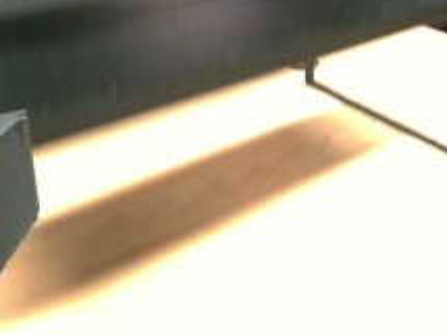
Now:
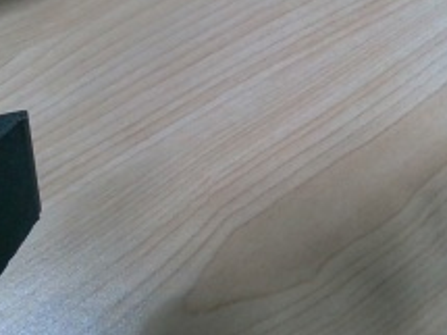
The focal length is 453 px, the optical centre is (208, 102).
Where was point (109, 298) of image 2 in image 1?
out of view
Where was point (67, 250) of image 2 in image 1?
out of view
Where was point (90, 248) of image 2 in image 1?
out of view
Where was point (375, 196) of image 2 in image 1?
out of view
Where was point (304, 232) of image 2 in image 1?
out of view
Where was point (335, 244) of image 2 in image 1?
out of view
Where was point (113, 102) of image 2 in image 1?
out of view
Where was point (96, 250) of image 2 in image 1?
out of view
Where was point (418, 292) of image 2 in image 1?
out of view
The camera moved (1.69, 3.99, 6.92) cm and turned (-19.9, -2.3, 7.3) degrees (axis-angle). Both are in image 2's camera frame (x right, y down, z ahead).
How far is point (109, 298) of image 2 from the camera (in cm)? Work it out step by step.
In image 1: out of view, so can't triangulate
Depth by eye ≈ 10.3 cm
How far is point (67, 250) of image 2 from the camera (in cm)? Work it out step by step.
In image 1: out of view, so can't triangulate
Depth by eye ≈ 11.2 cm
